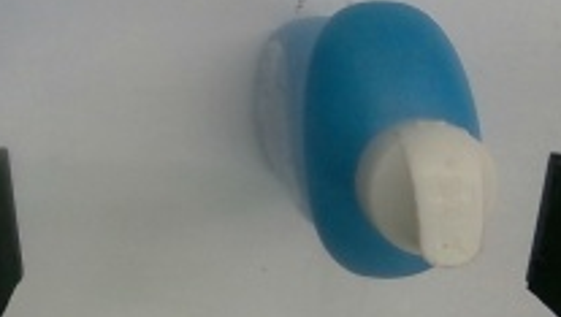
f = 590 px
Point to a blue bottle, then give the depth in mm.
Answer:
(378, 142), 154 mm
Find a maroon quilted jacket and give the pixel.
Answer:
I can't tell, because I don't see any maroon quilted jacket.
